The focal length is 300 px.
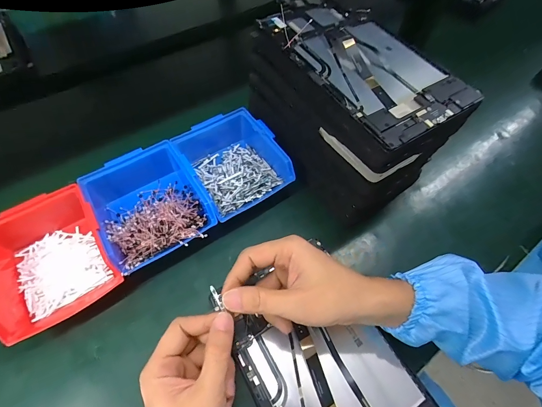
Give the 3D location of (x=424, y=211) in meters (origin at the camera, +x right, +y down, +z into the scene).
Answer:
(0.226, 0.010, 0.438)

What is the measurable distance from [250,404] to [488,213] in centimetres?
41.7

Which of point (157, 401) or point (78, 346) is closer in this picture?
point (157, 401)

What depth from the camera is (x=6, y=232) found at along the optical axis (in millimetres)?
367

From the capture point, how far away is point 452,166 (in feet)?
1.575

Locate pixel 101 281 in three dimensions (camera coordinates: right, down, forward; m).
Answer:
(-0.202, 0.093, 0.358)

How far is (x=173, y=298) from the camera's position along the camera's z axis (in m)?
0.363

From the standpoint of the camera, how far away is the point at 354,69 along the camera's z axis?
0.327 m

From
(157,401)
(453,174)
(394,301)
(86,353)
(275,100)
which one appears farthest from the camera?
(453,174)

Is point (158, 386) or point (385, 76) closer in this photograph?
point (158, 386)

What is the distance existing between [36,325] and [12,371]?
0.175ft

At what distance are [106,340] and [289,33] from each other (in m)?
0.414

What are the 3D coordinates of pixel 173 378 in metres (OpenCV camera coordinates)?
(-0.078, 0.139, 0.241)

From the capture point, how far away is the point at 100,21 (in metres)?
1.002

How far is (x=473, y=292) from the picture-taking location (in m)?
0.288

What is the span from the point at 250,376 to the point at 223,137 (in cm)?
31.9

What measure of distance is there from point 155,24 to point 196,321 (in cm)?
113.7

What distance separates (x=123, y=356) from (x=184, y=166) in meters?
0.227

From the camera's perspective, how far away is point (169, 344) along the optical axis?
0.830ft

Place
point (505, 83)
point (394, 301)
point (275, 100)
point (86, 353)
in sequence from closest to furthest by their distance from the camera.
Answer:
1. point (394, 301)
2. point (86, 353)
3. point (275, 100)
4. point (505, 83)

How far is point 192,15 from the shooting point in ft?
3.414

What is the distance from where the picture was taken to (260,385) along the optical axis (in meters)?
0.300

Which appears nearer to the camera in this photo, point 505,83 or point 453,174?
point 453,174
